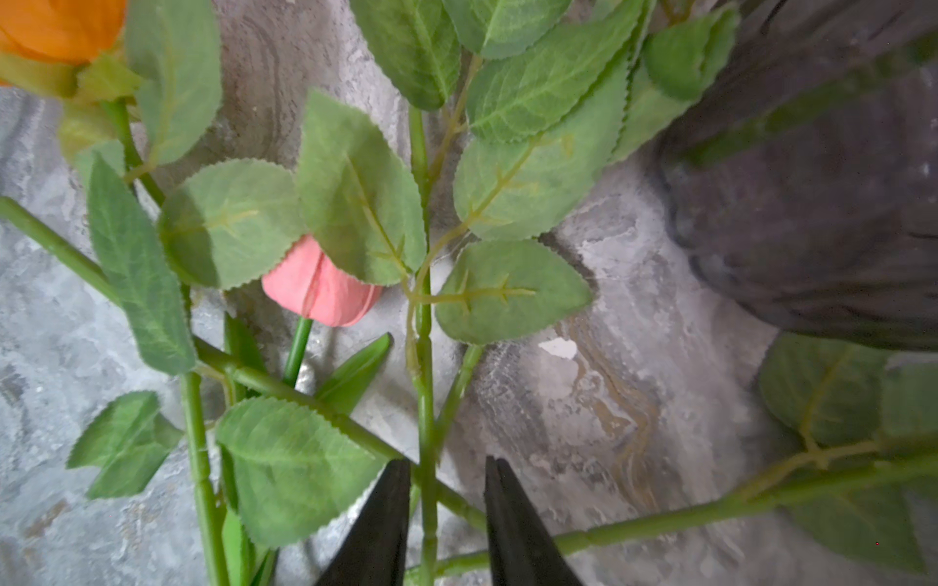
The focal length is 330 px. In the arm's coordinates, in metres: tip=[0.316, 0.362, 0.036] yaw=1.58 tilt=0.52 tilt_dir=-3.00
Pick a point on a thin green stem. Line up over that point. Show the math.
Thin green stem: at (633, 528)
Going straight down, the gripper lands at: (457, 441)
Offset right in the image ≈ 0.060 m
Offset up in the image ≈ -0.024 m
Image right, in the arm's axes = (cos(yaw), sin(yaw)) = (cos(1.58), sin(1.58)) = (-0.009, 1.000)
Image up, in the arm's axes = (-sin(yaw), cos(yaw)) = (-1.000, -0.009)
Move = offset right × image right + offset up × image up = 0.060 × (-0.009, 1.000) + (-0.024) × (-1.000, -0.009) = (0.023, 0.060) m
Target = tip + move = (0.316, 0.362) + (0.023, 0.060) = (0.339, 0.422) m
Length of the move = √(0.023² + 0.060²) = 0.064 m
Lined up before moving (within 0.02 m)? 0.064 ≥ 0.02, so no
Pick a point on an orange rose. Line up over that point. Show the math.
Orange rose: at (70, 31)
Going straight down, the gripper lands at: (457, 441)
Offset right in the image ≈ -0.107 m
Offset up in the image ≈ 0.115 m
Image right, in the arm's axes = (cos(yaw), sin(yaw)) = (cos(1.58), sin(1.58)) = (-0.009, 1.000)
Image up, in the arm's axes = (-sin(yaw), cos(yaw)) = (-1.000, -0.009)
Move = offset right × image right + offset up × image up = -0.107 × (-0.009, 1.000) + 0.115 × (-1.000, -0.009) = (-0.114, -0.108) m
Target = tip + move = (0.316, 0.362) + (-0.114, -0.108) = (0.202, 0.254) m
Length of the move = √((-0.114)² + (-0.108)²) = 0.157 m
Lined up before moving (within 0.02 m)? 0.157 ≥ 0.02, so no
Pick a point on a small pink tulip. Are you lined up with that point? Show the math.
Small pink tulip: at (308, 285)
Going straight down, the gripper lands at: (457, 441)
Offset right in the image ≈ -0.041 m
Offset up in the image ≈ 0.050 m
Image right, in the arm's axes = (cos(yaw), sin(yaw)) = (cos(1.58), sin(1.58)) = (-0.009, 1.000)
Image up, in the arm's axes = (-sin(yaw), cos(yaw)) = (-1.000, -0.009)
Move = offset right × image right + offset up × image up = -0.041 × (-0.009, 1.000) + 0.050 × (-1.000, -0.009) = (-0.050, -0.041) m
Target = tip + move = (0.316, 0.362) + (-0.050, -0.041) = (0.266, 0.321) m
Length of the move = √((-0.050)² + (-0.041)²) = 0.065 m
Lined up (within 0.02 m)? 0.065 ≥ 0.02, so no
